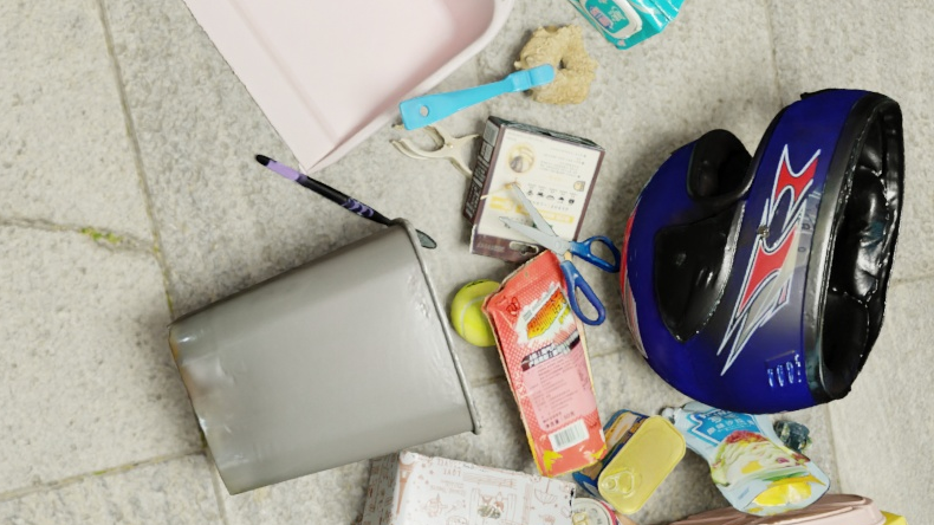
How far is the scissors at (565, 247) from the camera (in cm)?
104.2
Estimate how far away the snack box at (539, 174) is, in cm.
105.7
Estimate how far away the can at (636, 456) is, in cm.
111.3
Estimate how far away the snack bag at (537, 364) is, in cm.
105.8
